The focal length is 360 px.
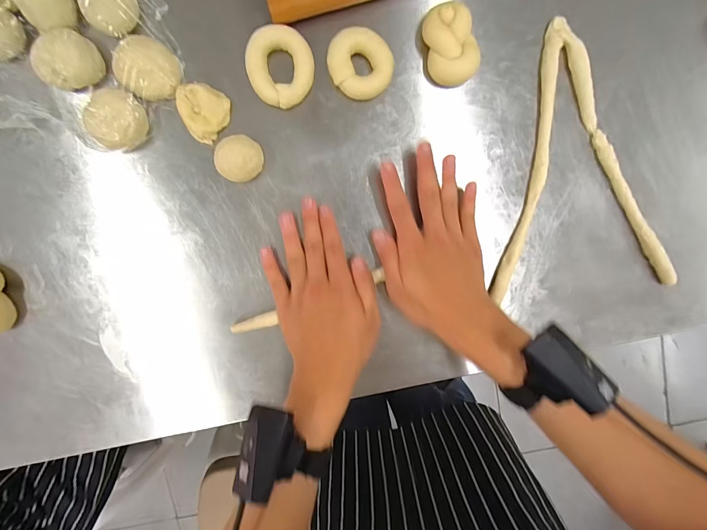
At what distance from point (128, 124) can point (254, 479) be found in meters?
0.336

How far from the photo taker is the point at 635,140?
1.315 ft

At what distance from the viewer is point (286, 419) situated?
0.295 meters

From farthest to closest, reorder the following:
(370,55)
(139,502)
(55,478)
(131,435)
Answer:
(139,502)
(55,478)
(131,435)
(370,55)

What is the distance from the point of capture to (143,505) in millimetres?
1238

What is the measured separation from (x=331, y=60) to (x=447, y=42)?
0.116m

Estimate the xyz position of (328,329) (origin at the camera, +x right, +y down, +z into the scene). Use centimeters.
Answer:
(-2.4, 6.3, 34.7)

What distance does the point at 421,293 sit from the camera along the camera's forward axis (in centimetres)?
35.1

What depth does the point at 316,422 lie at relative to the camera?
0.319 metres

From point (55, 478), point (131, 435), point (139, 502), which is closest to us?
point (131, 435)

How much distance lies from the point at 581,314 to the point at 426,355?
18.8 centimetres

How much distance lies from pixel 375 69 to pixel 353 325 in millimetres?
256

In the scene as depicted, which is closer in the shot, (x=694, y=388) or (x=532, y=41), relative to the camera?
(x=532, y=41)

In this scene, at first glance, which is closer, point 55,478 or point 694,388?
point 55,478

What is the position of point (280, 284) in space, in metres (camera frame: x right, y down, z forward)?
(-0.075, 0.020, 0.367)

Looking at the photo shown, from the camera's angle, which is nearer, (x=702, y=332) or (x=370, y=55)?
(x=370, y=55)

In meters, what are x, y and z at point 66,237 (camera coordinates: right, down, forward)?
(-0.298, -0.029, 0.374)

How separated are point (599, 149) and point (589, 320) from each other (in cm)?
19.2

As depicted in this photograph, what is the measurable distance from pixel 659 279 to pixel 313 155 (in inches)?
16.53

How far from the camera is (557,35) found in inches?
14.61

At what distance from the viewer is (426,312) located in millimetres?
350

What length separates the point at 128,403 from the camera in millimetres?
399

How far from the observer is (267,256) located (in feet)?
1.196
